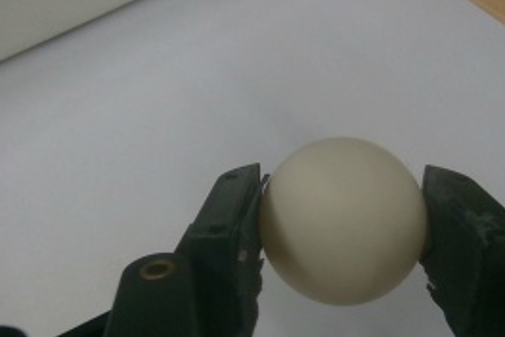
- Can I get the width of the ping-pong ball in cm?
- 3.7cm
